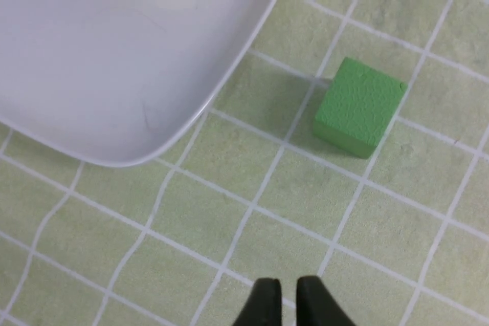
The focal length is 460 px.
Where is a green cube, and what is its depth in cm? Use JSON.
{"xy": [365, 93], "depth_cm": 22.9}
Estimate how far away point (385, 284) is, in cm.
25.0
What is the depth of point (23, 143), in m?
0.272
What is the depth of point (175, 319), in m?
0.253
